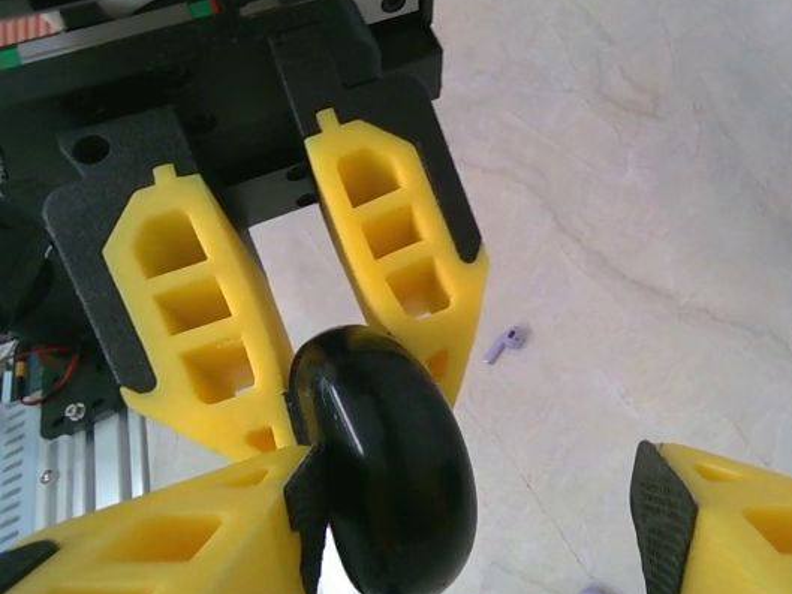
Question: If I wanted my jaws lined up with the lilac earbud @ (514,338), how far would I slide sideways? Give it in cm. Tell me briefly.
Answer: Looks like 2.6 centimeters to the right.

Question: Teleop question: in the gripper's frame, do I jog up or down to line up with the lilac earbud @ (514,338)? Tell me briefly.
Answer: Move down.

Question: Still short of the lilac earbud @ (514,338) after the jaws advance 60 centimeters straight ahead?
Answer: No.

